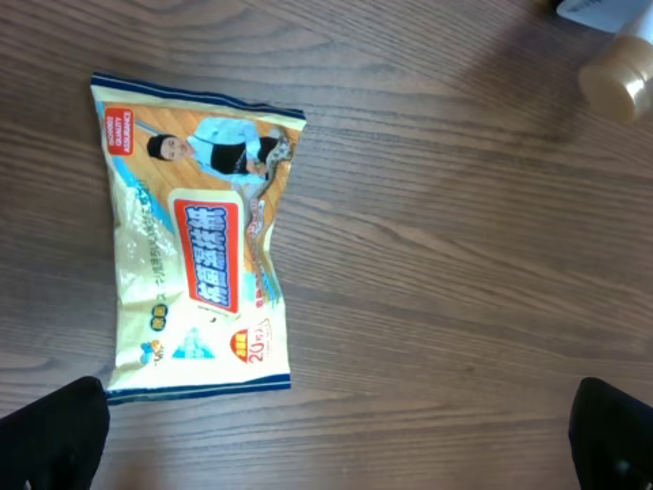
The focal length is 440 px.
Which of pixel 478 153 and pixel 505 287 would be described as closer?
pixel 478 153

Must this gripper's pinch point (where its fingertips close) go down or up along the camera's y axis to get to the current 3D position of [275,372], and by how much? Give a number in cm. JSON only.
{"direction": "down", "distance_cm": 6.9}

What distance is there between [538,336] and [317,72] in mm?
345

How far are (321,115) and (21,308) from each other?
26.0 centimetres

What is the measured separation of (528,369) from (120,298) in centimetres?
40.4

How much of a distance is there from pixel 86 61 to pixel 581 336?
524 mm

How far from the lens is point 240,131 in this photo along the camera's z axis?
0.29 metres

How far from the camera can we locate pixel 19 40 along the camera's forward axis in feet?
0.91

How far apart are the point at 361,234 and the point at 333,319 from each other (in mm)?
78

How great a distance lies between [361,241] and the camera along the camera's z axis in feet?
1.24

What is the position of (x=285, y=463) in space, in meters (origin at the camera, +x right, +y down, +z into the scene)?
(-0.038, 0.202, 0.407)

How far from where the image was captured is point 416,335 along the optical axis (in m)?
0.41

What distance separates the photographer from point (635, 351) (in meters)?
0.51

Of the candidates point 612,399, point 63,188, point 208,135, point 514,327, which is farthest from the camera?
point 514,327

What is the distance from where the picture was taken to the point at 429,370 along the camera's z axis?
430 millimetres

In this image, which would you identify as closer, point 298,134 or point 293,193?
point 298,134

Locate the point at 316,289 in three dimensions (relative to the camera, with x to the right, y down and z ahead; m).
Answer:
(-0.009, 0.037, 0.375)

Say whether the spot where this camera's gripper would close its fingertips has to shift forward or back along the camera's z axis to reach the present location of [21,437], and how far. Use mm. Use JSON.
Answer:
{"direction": "back", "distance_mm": 24}

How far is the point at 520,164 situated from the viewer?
0.40 meters

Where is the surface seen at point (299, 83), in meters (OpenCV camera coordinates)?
(-0.020, -0.121, 0.332)

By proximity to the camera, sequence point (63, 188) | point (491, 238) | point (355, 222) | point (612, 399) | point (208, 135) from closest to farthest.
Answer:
point (612, 399), point (208, 135), point (63, 188), point (355, 222), point (491, 238)

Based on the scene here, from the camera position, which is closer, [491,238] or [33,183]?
[33,183]

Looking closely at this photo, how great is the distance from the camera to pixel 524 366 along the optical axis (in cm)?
46.4

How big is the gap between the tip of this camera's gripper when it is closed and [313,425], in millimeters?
338

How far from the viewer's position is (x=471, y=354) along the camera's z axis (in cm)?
44.0

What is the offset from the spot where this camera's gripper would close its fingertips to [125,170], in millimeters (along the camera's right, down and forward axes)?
(-126, -80, 182)

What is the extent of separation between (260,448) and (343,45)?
1.139ft
